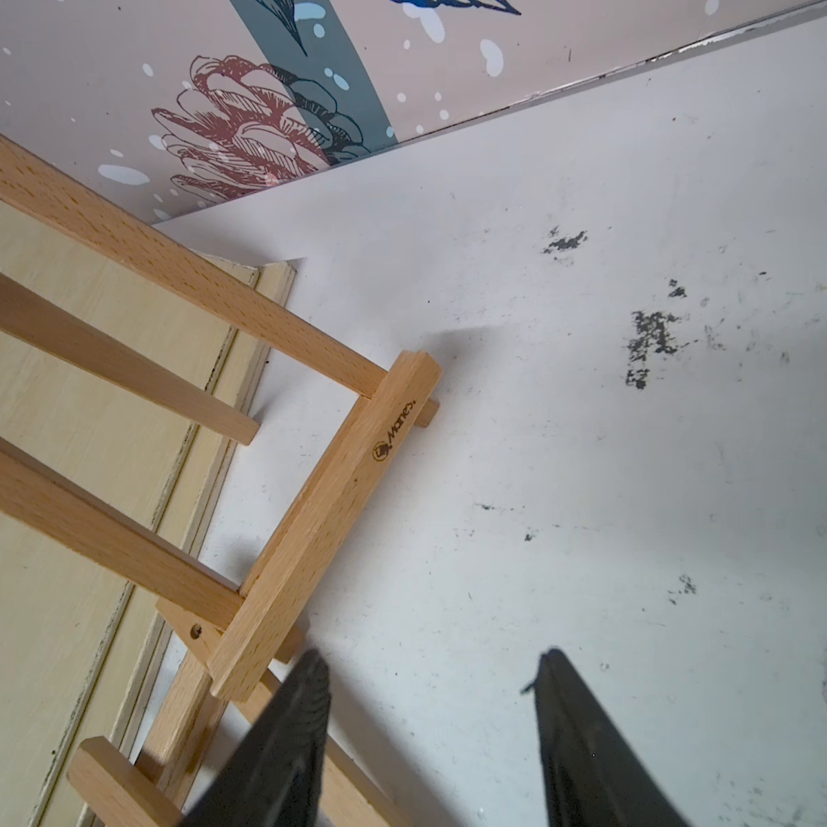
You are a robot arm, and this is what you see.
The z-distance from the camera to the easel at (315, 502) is 0.249m.
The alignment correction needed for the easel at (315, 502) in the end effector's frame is 0.063m left and 0.065m down.
